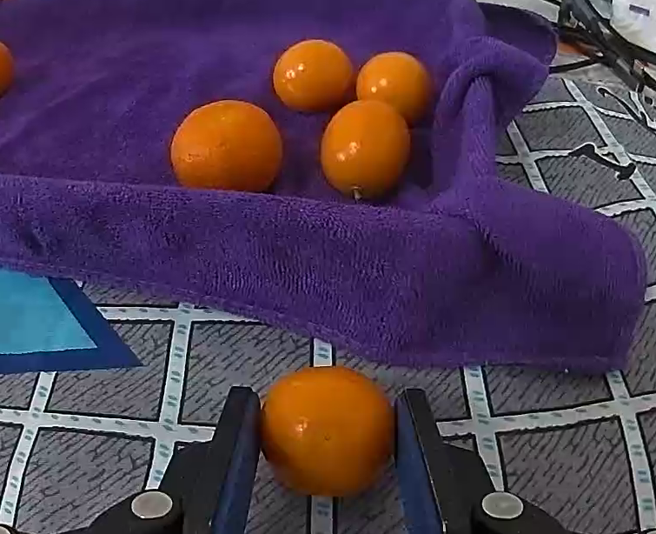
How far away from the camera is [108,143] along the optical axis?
21.4 cm

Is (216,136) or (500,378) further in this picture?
(216,136)

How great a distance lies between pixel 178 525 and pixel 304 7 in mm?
277

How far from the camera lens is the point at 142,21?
11.52 inches

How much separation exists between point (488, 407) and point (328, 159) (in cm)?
9.6

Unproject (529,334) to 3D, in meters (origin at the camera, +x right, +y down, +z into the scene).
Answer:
(0.056, 0.019, 0.140)

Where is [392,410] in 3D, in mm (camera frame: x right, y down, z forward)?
(14, 31, 112)

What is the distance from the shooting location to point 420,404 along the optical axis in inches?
4.32

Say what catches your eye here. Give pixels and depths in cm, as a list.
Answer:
- purple towel (230,242): 14.5 cm

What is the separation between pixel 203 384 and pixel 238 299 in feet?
0.09

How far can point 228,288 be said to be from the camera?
153mm

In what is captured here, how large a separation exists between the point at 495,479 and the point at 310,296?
0.07m

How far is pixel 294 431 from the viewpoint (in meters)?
0.10

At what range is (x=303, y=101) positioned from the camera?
8.46 inches

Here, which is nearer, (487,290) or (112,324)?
(487,290)

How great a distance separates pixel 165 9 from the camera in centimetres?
29.0

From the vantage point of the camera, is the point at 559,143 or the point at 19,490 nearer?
the point at 19,490

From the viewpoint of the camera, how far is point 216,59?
10.23 inches
